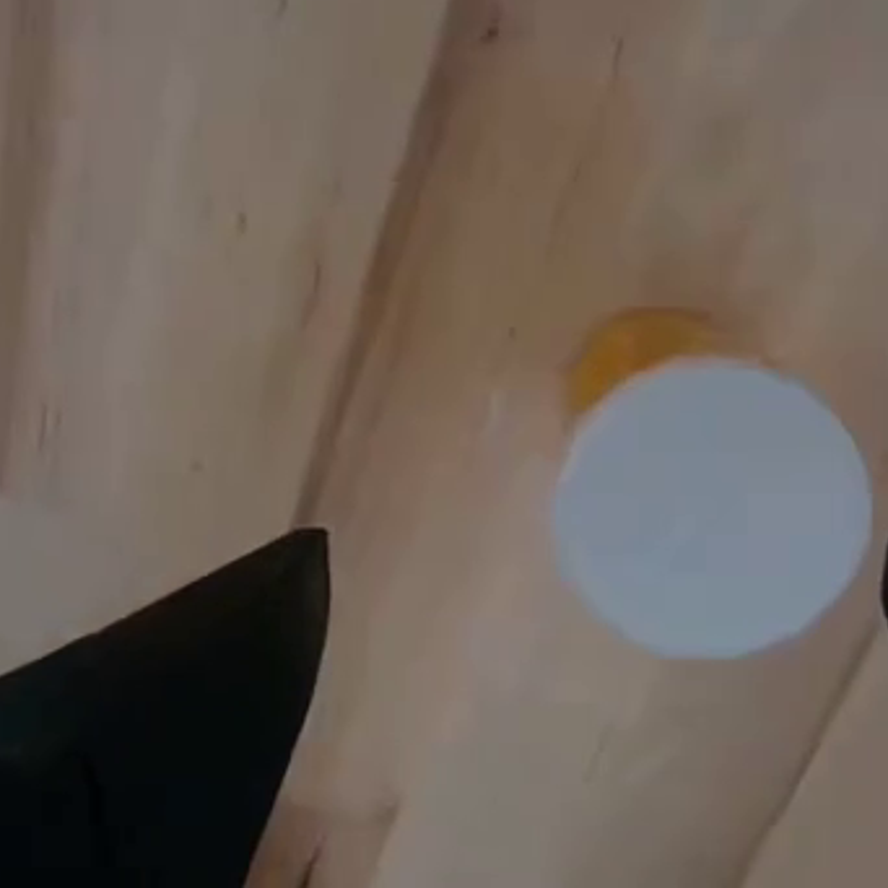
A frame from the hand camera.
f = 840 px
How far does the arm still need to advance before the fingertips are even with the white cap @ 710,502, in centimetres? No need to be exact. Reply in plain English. The forward offset of the white cap @ 710,502 from the gripper's fingertips along the gripper's pointing direction is 1 cm.
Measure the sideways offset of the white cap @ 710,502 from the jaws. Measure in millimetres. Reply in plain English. Relative to the jaws, the side-to-side position of the white cap @ 710,502 is 13 mm right.
